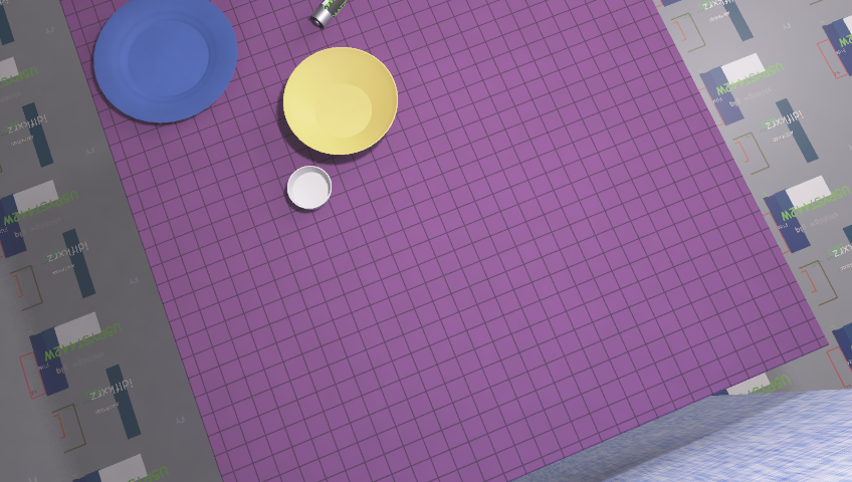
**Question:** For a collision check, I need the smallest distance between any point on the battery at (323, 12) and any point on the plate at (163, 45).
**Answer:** 10.6 cm

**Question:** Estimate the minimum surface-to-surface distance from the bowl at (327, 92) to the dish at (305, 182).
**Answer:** 2.5 cm

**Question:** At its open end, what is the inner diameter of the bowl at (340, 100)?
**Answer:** 14.9 cm

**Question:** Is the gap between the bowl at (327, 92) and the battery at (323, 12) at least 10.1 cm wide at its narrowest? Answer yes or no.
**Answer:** no

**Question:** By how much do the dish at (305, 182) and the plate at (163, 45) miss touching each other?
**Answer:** 15.1 cm

